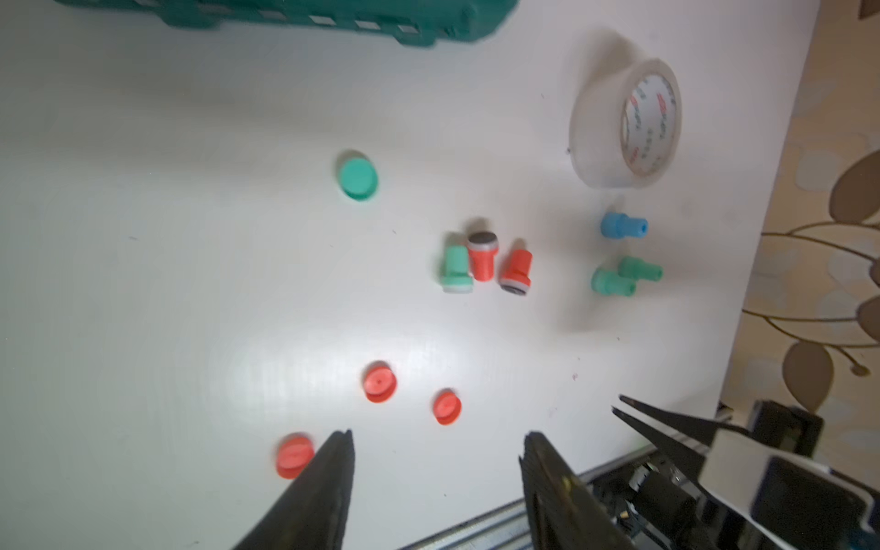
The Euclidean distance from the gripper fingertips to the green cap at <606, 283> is 11.8 in.
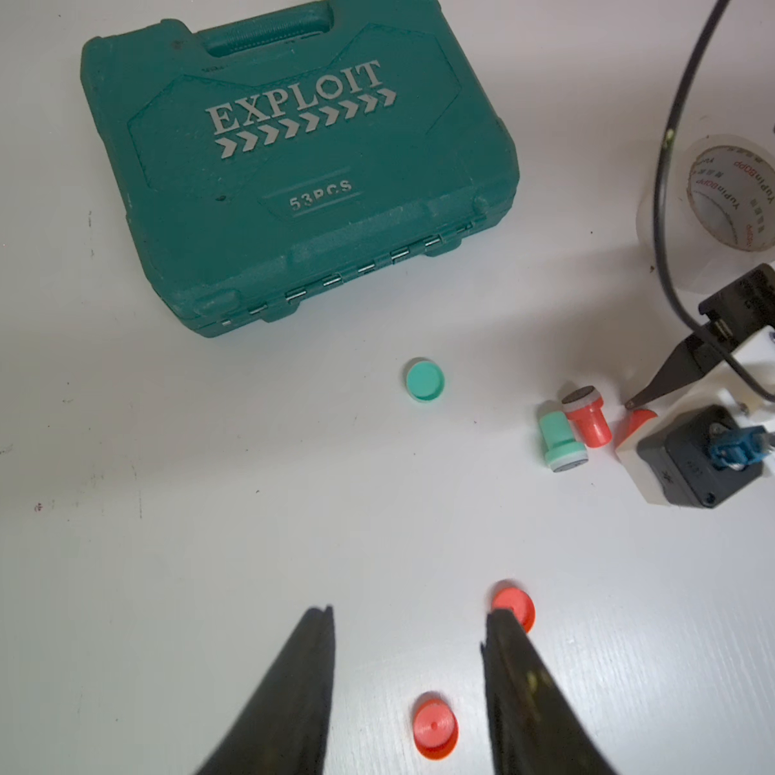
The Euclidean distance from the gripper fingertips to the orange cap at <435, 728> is 8.2 in.
